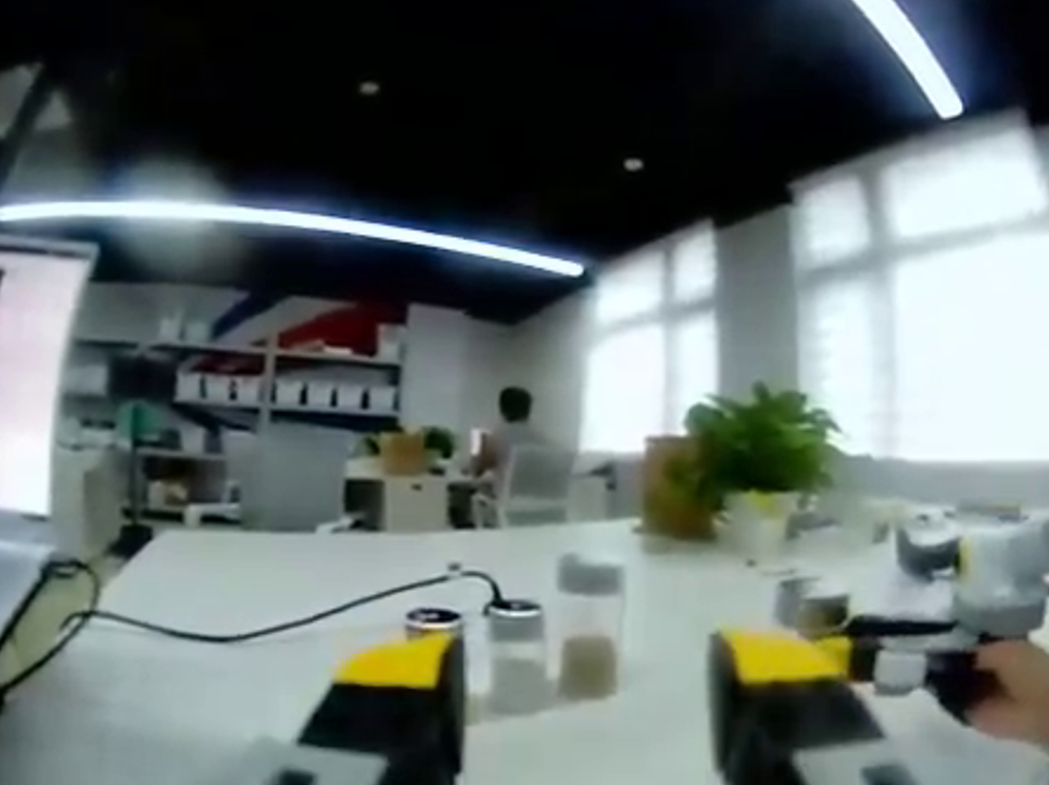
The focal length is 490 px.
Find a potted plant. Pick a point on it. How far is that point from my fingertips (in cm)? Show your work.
Where the fingertips would meet: at (579, 610), depth: about 12.4 cm
Potted plant: at (760, 450), depth: about 100.5 cm
Ahead = object depth - fingertip depth = 100.5 - 12.4 = 88.1 cm
Right of the fingertips: about 37.0 cm
Down from the fingertips: about 1.0 cm
Straight-line distance = sqrt(ahead^2 + right^2 + down^2) = sqrt(88.1^2 + 37.0^2 + 1.0^2) = 95.6 cm
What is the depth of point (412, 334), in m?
5.18
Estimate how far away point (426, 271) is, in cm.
515.0
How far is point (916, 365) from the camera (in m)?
2.11
